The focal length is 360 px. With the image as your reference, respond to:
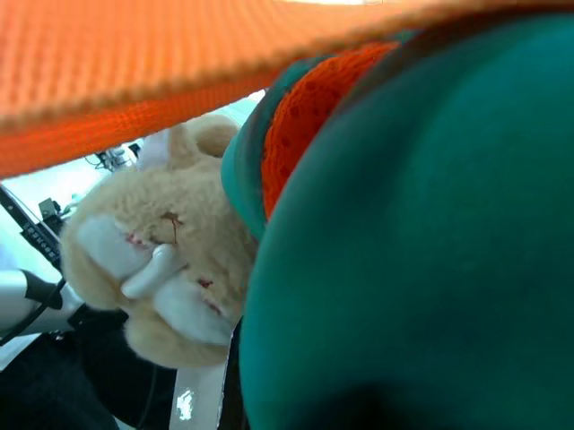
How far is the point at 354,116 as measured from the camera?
0.07m

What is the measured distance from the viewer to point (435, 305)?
63 mm

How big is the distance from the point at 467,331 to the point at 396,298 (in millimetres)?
13

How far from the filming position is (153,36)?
7.5cm

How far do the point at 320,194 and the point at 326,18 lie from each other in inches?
1.58

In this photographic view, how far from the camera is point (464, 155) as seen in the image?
60 mm

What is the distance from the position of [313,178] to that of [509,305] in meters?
0.04

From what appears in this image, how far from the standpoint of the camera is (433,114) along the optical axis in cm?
6.2

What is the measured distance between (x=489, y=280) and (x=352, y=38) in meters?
0.05

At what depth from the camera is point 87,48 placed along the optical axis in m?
0.07

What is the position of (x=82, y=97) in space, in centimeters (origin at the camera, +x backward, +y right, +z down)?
(-7.0, -4.0, -2.4)

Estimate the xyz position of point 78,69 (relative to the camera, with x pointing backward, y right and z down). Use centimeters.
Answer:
(-7.1, -4.2, -3.0)

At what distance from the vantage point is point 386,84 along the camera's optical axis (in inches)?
2.64

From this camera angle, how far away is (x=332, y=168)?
68 millimetres

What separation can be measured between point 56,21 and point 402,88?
7.3 cm

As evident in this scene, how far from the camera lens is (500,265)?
0.194 feet

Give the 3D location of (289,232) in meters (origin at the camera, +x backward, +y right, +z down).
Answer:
(-0.072, 0.001, 0.004)
